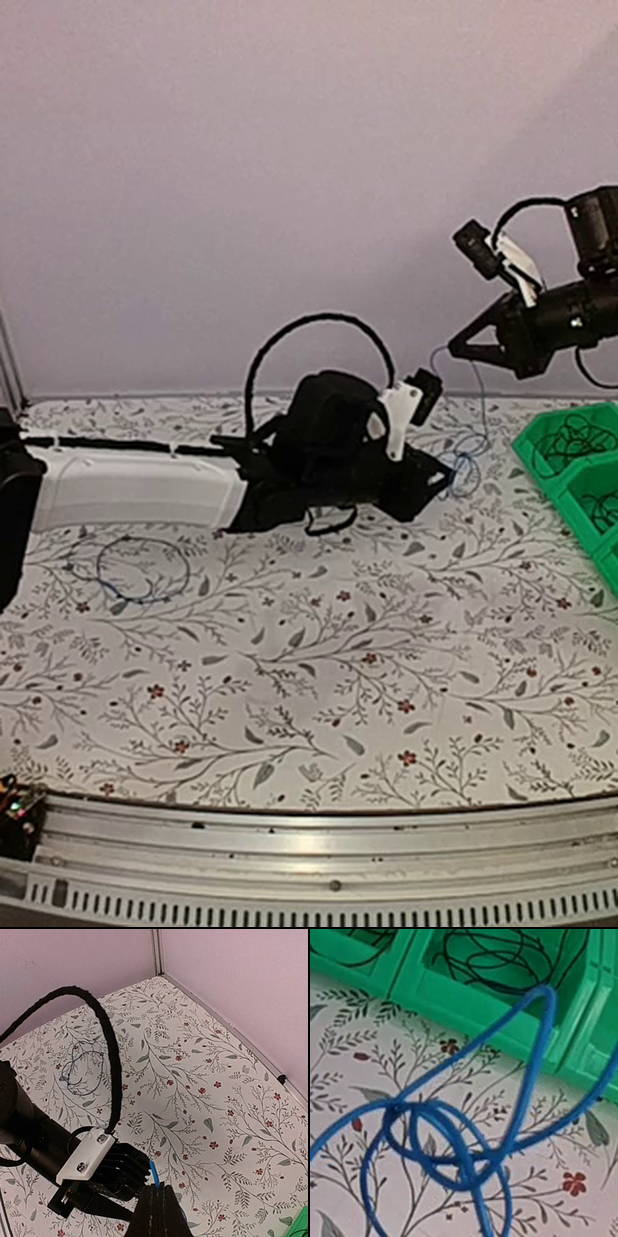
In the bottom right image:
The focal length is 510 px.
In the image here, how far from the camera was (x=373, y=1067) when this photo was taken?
0.32 m

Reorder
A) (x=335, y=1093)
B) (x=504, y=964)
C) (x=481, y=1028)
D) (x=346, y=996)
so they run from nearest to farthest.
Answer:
(x=335, y=1093) < (x=481, y=1028) < (x=346, y=996) < (x=504, y=964)

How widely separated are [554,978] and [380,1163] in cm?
21.1

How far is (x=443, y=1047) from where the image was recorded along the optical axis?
0.35m

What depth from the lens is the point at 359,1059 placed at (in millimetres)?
322

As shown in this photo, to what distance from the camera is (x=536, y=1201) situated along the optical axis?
0.31 meters

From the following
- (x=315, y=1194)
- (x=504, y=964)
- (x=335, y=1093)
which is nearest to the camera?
(x=315, y=1194)

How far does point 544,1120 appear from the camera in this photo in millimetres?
343

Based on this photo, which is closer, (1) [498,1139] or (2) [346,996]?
(1) [498,1139]

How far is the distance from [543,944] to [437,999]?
16.5cm

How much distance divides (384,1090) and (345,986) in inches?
3.55

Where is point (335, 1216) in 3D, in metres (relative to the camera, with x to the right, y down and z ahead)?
(-0.067, 0.073, 0.261)

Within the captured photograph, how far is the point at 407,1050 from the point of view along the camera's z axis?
0.34 meters

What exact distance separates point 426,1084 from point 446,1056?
1.17 inches

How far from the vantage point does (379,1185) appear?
0.28 metres

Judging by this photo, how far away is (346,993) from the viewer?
35.0 cm

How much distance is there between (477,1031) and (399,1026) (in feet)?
0.19

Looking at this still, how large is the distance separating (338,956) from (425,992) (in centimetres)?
6.2

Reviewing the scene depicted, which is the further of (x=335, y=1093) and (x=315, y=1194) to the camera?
(x=335, y=1093)

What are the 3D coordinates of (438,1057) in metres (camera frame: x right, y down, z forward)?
(-0.017, -0.017, 0.344)

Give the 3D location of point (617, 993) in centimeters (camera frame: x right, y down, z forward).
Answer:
(14.1, -7.8, 44.7)

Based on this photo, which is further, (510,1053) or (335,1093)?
(510,1053)

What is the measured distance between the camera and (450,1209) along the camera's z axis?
0.938ft
